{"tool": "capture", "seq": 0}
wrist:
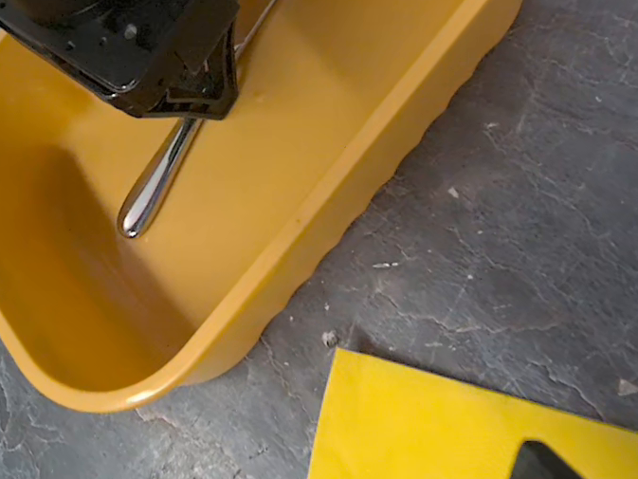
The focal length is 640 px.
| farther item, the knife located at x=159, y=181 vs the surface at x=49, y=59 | the knife located at x=159, y=181 |
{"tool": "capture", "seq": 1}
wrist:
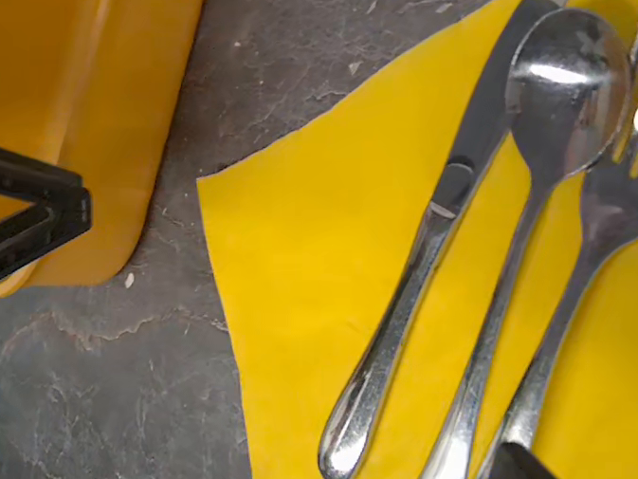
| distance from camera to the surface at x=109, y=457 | 33.3 cm |
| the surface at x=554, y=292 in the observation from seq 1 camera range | 20.5 cm |
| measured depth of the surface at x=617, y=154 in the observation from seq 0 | 23.4 cm |
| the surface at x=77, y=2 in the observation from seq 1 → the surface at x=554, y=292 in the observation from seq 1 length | 34.9 cm |
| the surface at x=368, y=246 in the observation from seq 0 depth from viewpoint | 25.4 cm |
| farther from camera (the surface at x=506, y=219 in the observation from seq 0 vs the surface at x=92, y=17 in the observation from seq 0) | the surface at x=506, y=219 in the observation from seq 0 |
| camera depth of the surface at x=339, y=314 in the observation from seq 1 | 25.2 cm |
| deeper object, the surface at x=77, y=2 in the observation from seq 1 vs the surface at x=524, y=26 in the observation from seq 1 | the surface at x=77, y=2 in the observation from seq 1 |
